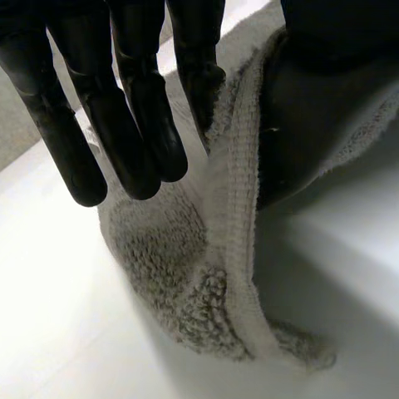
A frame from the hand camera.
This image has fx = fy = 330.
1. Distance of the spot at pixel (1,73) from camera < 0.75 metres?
yes
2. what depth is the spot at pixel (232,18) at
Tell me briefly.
Depth: 0.541 metres.
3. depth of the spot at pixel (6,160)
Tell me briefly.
0.597 metres, roughly.
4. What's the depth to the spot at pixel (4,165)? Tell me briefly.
I'd estimate 0.597 metres.
